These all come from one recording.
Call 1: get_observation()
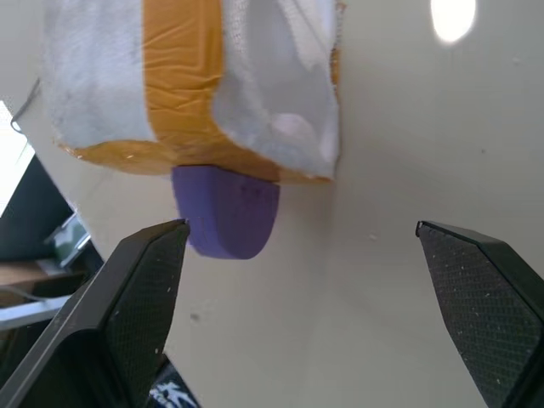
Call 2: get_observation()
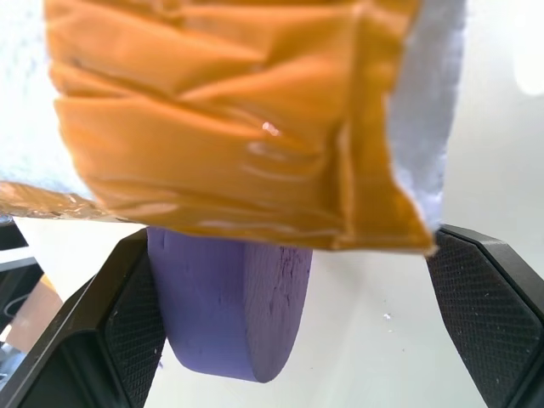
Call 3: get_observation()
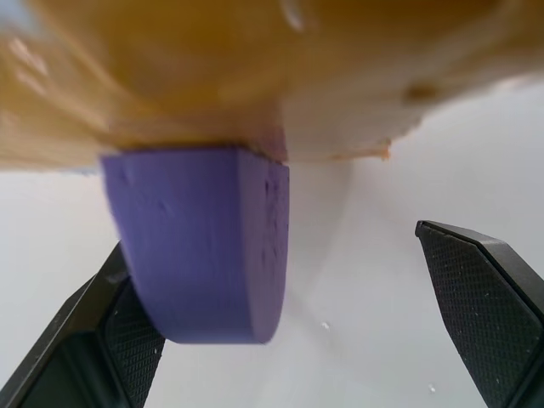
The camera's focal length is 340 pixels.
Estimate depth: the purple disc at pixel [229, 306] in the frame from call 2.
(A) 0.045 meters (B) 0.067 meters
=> B
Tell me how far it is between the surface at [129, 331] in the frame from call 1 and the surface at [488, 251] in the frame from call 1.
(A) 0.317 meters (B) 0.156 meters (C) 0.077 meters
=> C
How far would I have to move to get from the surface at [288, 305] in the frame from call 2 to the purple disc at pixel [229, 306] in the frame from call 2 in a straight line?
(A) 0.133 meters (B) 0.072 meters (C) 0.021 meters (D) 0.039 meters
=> D
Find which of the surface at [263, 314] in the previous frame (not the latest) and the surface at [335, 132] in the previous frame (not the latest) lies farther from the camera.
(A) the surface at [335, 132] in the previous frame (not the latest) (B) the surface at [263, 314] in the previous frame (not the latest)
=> B
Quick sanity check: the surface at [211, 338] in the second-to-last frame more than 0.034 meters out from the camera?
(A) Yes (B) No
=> A
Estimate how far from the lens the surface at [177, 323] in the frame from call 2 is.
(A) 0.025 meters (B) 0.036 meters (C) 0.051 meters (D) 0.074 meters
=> D
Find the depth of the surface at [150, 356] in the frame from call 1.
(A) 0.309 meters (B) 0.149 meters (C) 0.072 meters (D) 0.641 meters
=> C
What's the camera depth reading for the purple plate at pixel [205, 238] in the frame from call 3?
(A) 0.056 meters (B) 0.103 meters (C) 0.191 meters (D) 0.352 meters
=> A
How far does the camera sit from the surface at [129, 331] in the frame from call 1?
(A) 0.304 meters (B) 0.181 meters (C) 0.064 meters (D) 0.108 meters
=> C
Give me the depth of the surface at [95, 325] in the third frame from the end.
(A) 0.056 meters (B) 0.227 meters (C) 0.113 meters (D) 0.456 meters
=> A
